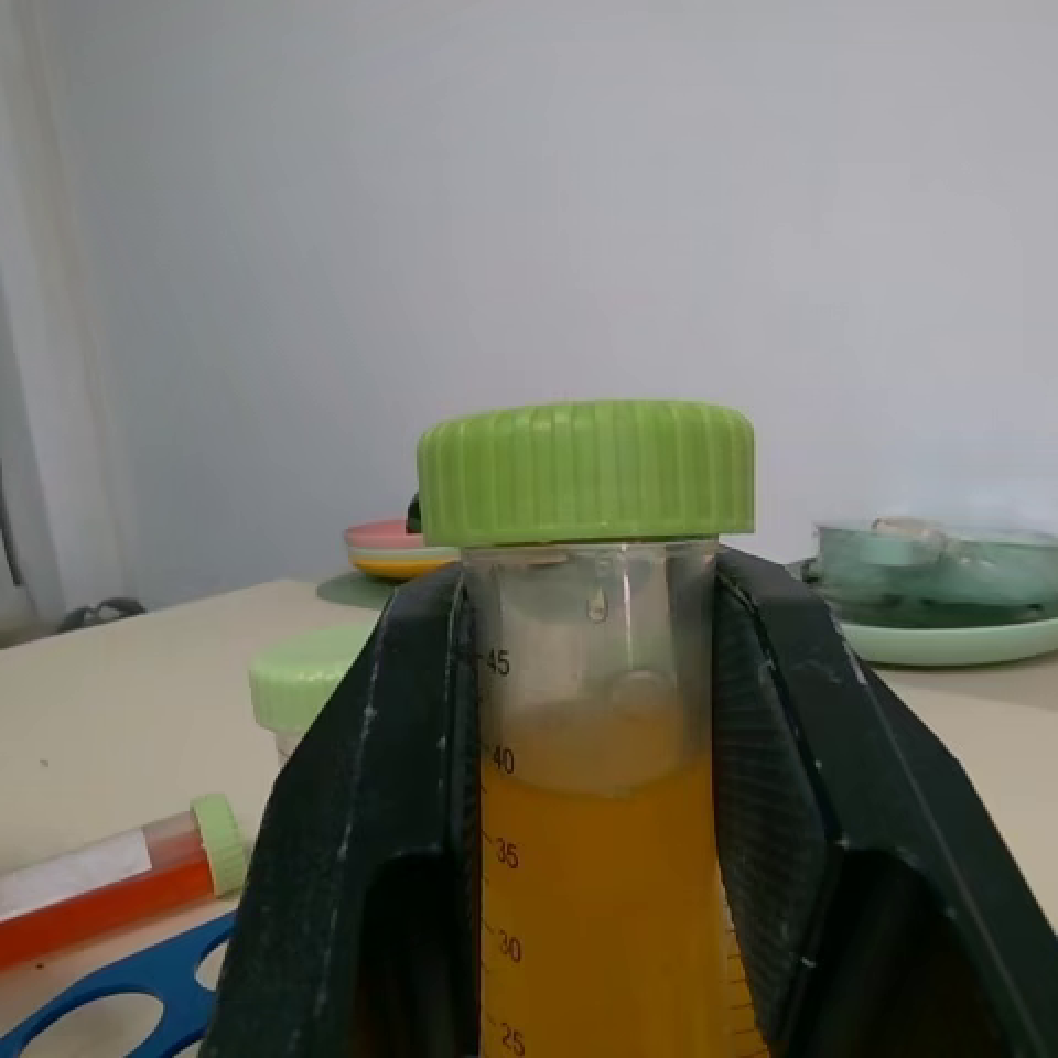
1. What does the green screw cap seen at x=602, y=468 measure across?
1.2 centimeters.
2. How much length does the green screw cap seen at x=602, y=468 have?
3.3 centimeters.
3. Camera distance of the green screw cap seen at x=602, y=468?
7.7 centimeters.
